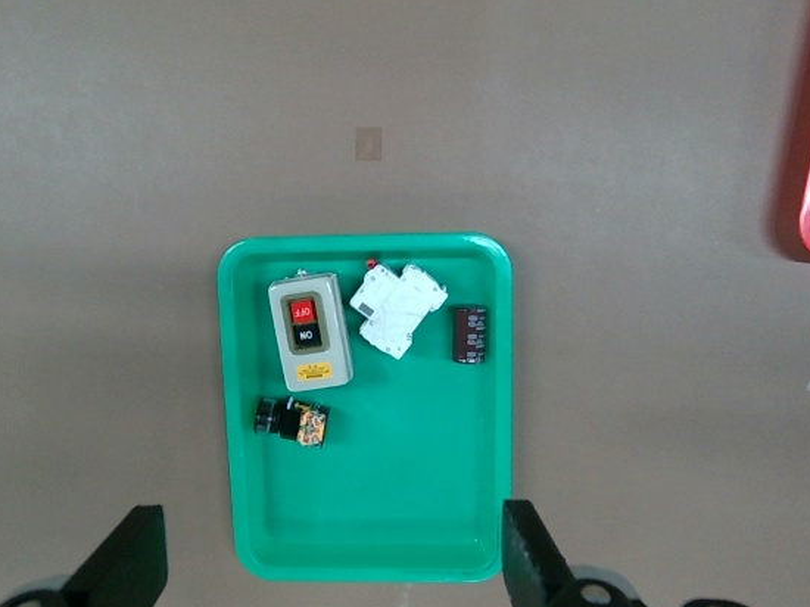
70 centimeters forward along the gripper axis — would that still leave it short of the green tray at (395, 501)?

No

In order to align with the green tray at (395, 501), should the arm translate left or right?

Right

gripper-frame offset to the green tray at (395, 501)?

Right by 3.2 centimeters / down by 17.2 centimeters / forward by 38.1 centimeters

